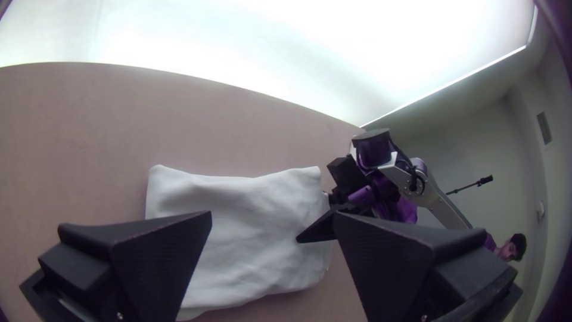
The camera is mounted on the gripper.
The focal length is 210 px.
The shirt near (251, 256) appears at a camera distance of 26 cm.
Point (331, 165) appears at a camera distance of 33 cm.
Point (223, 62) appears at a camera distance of 45 cm.
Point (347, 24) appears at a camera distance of 42 cm.
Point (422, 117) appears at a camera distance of 120 cm.
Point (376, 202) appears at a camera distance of 32 cm.
